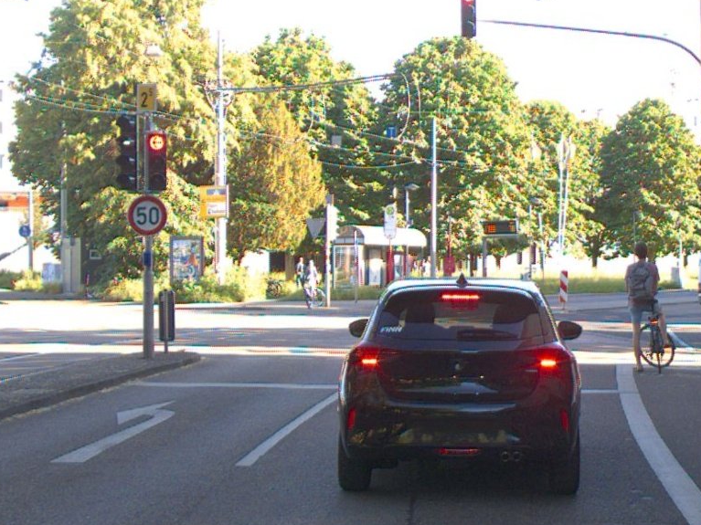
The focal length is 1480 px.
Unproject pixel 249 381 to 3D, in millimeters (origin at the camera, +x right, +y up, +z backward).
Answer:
(-1295, -1463, -19256)

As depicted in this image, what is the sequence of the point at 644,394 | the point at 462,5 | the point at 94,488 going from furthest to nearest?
the point at 462,5
the point at 644,394
the point at 94,488

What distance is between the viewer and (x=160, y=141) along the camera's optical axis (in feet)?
211

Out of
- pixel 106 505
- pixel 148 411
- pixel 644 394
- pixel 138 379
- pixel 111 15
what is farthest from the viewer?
pixel 111 15

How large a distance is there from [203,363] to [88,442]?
10.1 meters

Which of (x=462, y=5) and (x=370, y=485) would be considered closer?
(x=370, y=485)

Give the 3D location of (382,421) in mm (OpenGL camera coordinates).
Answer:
(217, -1007, -9847)

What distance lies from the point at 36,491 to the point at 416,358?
274 cm

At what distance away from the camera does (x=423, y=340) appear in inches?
389

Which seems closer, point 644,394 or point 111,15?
point 644,394

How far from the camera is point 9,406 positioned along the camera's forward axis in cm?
1511

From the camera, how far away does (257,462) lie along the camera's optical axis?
11.8 metres

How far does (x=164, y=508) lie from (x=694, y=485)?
3.83 meters

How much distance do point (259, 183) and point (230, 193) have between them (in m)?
8.42

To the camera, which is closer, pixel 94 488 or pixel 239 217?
pixel 94 488

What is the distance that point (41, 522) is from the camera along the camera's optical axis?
30.0 feet

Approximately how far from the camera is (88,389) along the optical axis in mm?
17365

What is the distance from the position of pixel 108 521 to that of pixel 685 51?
14900 millimetres

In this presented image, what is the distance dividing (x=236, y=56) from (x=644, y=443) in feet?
180

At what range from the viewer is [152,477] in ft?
36.0

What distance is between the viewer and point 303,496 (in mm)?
10093

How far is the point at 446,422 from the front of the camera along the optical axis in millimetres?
9747

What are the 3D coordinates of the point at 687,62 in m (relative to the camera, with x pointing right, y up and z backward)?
(5.04, 2.87, -21.73)
